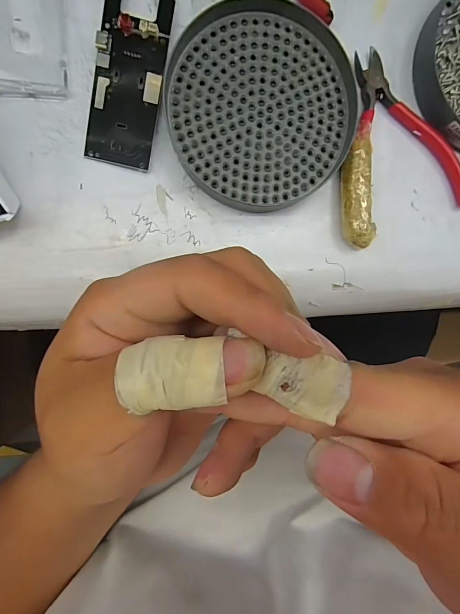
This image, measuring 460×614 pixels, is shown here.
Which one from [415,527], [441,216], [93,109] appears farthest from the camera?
[441,216]

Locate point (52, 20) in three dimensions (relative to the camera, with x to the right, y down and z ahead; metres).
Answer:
(-0.104, -0.168, 0.191)

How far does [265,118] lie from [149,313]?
0.161 meters

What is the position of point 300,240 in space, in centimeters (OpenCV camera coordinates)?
(4.8, -4.5, 21.6)

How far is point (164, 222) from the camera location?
0.683 feet

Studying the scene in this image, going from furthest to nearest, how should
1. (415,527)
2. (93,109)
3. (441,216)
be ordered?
1. (441,216)
2. (93,109)
3. (415,527)

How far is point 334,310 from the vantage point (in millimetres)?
229

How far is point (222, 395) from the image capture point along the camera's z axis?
87 millimetres

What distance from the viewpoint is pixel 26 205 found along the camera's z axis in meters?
0.199

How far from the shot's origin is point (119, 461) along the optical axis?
9.8 cm

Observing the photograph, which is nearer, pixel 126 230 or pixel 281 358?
pixel 281 358

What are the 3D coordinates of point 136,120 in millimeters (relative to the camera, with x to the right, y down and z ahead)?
(-57, -113, 196)

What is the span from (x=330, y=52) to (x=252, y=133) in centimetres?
6.9

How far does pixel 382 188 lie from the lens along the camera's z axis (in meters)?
0.217

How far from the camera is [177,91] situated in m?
0.192

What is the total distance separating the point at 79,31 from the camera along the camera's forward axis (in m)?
0.192

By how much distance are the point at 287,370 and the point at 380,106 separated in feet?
0.685

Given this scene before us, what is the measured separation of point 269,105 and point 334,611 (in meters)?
0.292

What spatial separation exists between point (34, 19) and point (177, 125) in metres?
0.101

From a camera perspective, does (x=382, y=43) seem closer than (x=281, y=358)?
No

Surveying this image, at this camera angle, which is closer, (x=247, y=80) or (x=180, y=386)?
(x=180, y=386)

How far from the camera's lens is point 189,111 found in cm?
19.4

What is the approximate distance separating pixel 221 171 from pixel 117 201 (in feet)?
0.226
